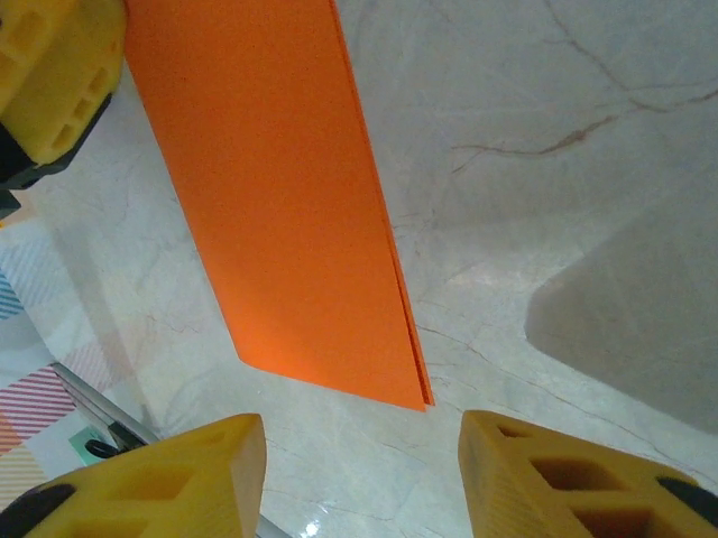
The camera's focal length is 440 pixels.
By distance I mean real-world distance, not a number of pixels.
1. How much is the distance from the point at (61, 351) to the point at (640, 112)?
61.5 cm
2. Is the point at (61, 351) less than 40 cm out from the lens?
Nope.
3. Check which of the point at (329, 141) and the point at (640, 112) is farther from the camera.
That would be the point at (329, 141).
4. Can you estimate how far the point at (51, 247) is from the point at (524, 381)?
Just about 36.0 cm.
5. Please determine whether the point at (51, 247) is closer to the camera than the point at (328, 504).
Nope.
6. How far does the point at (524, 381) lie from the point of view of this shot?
Approximately 10.5 cm.
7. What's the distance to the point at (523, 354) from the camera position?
It's 10.2 cm away.
